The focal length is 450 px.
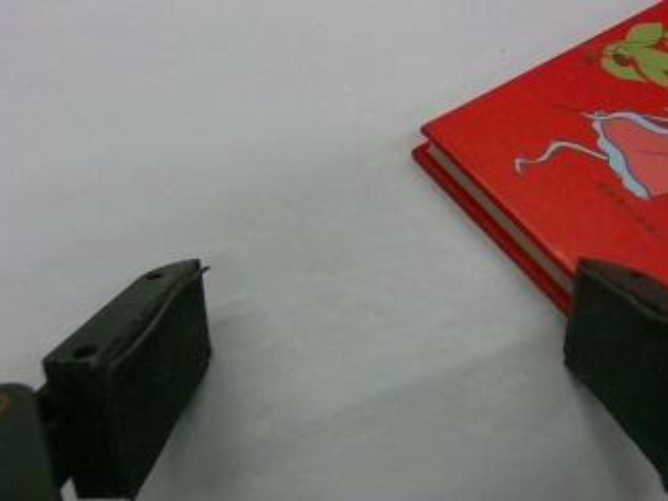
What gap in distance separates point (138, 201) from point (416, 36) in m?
0.105

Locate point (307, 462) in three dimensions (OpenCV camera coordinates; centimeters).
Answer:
(-0.5, 4.2, 9.1)

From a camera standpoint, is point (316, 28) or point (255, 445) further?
point (316, 28)

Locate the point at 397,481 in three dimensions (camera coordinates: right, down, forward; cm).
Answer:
(1.3, 4.5, 8.8)

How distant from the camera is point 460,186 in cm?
11.8

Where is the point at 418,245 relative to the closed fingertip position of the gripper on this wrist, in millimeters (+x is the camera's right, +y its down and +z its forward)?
(7, -9, 1)

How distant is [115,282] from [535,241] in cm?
10.0

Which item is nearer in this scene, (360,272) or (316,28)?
(360,272)

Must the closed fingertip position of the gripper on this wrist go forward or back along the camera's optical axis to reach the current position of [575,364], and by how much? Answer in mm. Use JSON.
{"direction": "back", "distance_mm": 20}

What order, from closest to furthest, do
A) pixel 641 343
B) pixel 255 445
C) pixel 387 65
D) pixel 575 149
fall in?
pixel 641 343, pixel 255 445, pixel 575 149, pixel 387 65

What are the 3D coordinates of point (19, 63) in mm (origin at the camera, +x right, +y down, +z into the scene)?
(-103, -61, 152)

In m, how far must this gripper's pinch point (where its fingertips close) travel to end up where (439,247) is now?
0.015

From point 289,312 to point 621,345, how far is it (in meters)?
0.067

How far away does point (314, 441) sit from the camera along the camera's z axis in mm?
93

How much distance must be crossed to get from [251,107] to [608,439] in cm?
12.6

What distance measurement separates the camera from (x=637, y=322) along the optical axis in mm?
67

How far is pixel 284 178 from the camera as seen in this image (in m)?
0.126

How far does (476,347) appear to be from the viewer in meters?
0.101

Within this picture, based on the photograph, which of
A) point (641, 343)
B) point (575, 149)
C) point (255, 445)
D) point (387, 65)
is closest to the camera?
point (641, 343)

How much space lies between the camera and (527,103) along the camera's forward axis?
0.399 ft

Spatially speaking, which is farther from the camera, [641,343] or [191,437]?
[191,437]

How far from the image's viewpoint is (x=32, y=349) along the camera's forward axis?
104mm

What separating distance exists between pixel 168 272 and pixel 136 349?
2.1 cm

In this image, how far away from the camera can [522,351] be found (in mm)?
100

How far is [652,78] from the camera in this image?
125 mm

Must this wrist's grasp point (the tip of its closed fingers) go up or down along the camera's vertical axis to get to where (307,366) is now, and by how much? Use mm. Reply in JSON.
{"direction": "down", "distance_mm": 18}

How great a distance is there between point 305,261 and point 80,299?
0.177 feet
